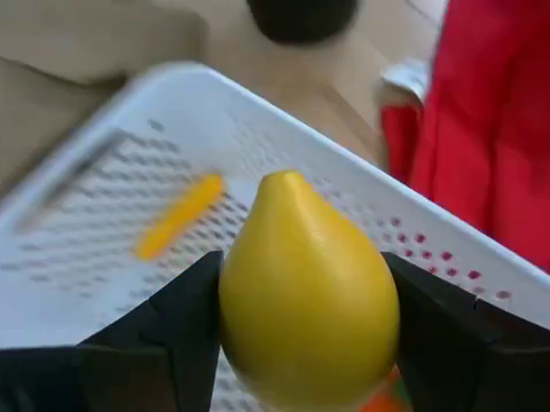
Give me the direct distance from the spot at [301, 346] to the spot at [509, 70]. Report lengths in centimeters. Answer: Roughly 23.5 centimeters in a straight line.
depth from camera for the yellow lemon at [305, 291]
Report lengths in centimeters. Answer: Somewhere near 7.9 centimeters.
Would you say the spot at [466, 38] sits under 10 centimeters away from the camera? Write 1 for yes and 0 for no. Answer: 0
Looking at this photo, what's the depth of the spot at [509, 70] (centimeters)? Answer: Close to 22.9 centimeters.
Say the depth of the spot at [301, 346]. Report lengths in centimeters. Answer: 7.8 centimeters or so.
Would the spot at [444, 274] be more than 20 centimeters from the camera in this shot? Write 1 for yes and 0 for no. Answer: 0
